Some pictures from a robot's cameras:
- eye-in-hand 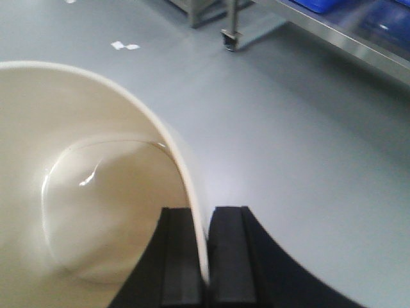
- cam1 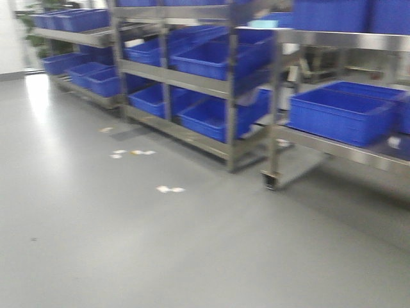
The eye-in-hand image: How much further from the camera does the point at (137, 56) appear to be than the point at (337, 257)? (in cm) 69.6cm
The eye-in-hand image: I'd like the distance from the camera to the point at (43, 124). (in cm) 15.8cm
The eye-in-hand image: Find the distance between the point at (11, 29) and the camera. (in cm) 207.1cm
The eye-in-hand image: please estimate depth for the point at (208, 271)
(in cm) 9.1cm
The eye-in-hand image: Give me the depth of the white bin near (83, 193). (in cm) 18.2cm
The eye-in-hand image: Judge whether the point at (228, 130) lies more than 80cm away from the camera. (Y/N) Y
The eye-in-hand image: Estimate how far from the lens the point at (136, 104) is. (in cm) 15.2cm
